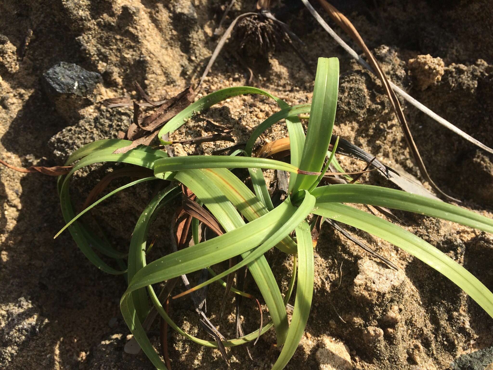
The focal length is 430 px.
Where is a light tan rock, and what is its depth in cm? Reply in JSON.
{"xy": [375, 280], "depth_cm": 34.6}
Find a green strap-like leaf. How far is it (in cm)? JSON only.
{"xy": [232, 226], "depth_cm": 31.1}
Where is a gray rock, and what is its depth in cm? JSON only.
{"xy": [70, 88], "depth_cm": 41.0}
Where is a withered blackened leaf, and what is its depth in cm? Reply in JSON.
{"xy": [360, 243], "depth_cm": 36.2}
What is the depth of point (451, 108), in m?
0.449
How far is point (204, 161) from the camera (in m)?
0.304
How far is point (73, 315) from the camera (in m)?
0.388
